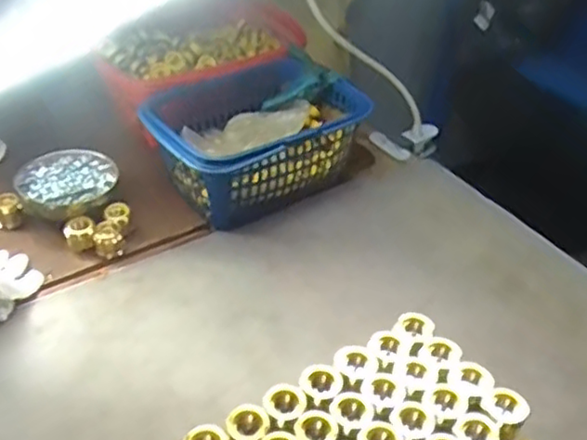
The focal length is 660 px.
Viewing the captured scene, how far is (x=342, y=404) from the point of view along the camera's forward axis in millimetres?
493

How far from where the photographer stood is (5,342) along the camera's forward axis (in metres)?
0.62

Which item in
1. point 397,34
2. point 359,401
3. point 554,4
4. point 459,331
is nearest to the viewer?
point 359,401

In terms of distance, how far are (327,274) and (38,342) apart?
0.29 metres

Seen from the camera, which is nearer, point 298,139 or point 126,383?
point 126,383

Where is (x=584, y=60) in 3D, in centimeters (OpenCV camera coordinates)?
(54.6, -29.8, 124.6)

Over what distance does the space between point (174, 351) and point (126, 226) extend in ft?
0.61

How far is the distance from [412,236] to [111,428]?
379 millimetres

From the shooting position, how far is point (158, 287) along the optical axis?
0.68 m

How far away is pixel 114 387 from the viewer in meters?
0.58

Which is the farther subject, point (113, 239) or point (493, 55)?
point (493, 55)

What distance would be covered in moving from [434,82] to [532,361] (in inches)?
35.56

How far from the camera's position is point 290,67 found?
0.88m

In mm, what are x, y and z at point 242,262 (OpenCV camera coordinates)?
(-55, 46, 723)

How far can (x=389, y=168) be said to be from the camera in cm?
86.9

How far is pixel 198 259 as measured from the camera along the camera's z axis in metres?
0.73

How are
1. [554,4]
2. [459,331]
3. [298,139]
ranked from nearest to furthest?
1. [459,331]
2. [298,139]
3. [554,4]

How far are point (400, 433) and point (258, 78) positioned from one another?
0.53 meters

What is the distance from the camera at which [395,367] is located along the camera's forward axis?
0.53m

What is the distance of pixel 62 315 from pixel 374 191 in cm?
39.0

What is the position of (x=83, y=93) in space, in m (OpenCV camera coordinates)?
(-0.254, -0.153, 0.802)

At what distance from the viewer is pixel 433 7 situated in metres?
1.36

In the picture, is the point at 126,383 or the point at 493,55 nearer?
the point at 126,383
